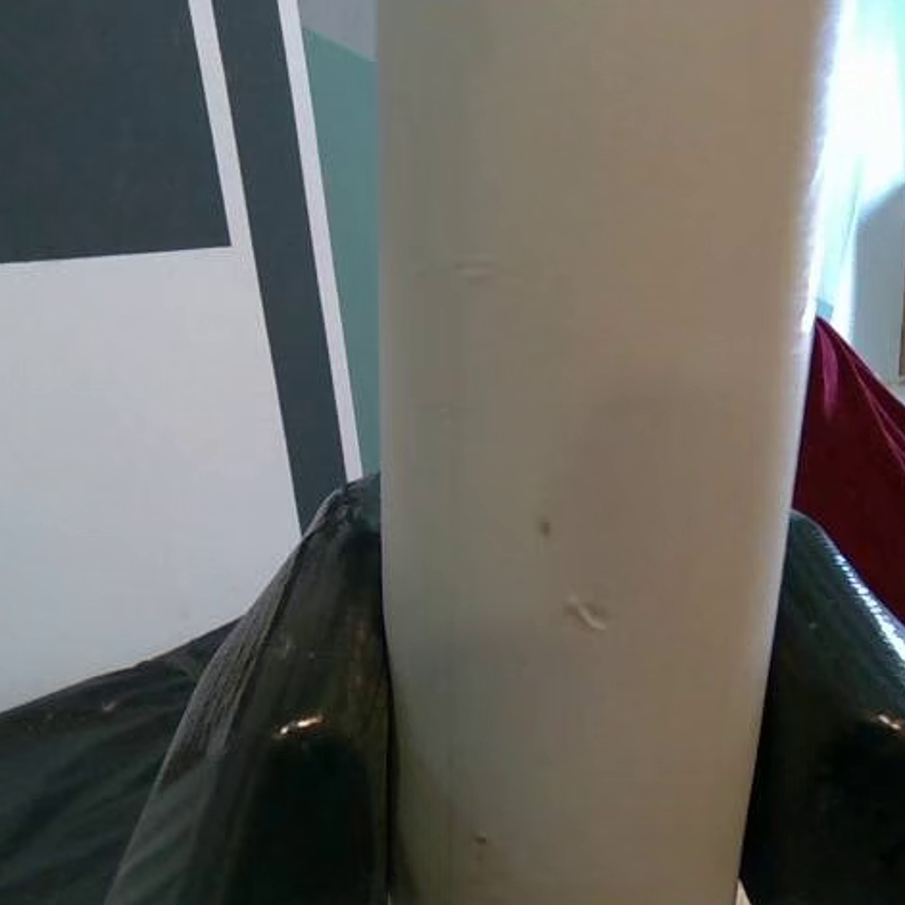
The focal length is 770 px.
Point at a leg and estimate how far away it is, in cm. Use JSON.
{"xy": [587, 479], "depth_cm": 5.5}
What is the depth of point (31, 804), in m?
0.464
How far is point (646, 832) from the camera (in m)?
0.060
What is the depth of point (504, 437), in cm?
5.5
